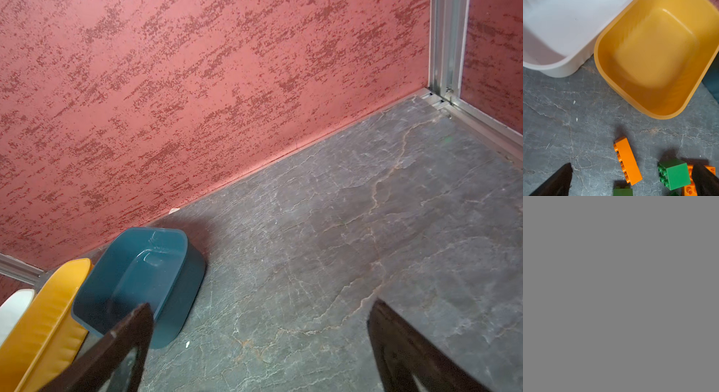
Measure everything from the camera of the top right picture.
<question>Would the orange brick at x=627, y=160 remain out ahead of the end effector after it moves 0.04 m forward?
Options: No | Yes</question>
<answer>Yes</answer>
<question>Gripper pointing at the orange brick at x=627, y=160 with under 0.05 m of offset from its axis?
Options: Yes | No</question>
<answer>No</answer>
